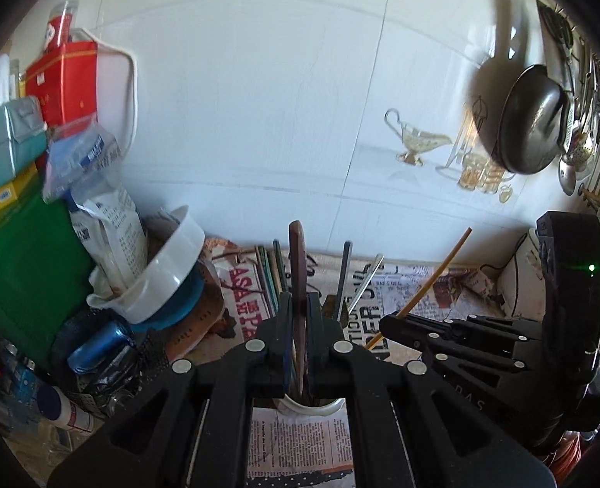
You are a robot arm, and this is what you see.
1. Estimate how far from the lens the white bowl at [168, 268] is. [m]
Around 0.237 metres.
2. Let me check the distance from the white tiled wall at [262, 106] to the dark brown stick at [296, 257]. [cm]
Around 25.1 centimetres.
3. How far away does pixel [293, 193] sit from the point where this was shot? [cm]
Around 37.0 centimetres.
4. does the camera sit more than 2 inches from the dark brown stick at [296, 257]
Yep.
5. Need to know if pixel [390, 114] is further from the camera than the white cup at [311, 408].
Yep.
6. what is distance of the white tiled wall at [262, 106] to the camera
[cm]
Around 27.8 centimetres.
